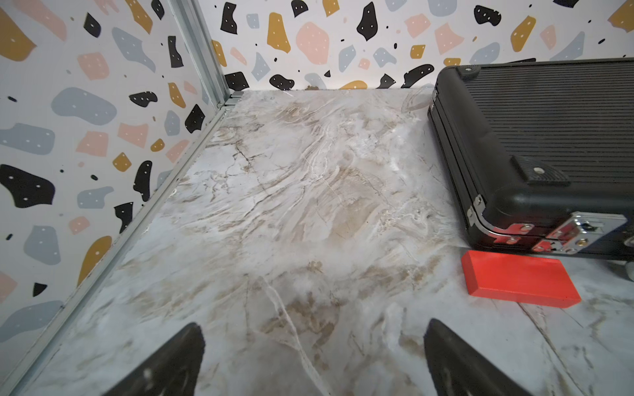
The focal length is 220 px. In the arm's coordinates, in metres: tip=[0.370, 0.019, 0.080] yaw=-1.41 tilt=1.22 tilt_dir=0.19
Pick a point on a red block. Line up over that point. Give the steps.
Red block: pixel (517, 280)
Spot straight below the gripper: (321, 364)
Error right in the image ≈ 0.138 m
Error up in the image ≈ 0.041 m
Image right, in the arm's axes = (cos(yaw), sin(yaw)) = (cos(-1.41), sin(-1.41)) = (0.160, -0.987)
Image up, in the arm's axes = (-sin(yaw), cos(yaw)) = (0.987, 0.160)
Move = error right * image right + error up * image up = 0.138 * (0.160, -0.987) + 0.041 * (0.987, 0.160) = (0.063, -0.130) m
New position = tip + move = (0.370, 0.019) + (0.063, -0.130) = (0.433, -0.111) m
Distance to move = sqrt(0.063^2 + (-0.130)^2) = 0.144 m
Lined up before moving (within 0.02 m)? 0.144 >= 0.02, so no
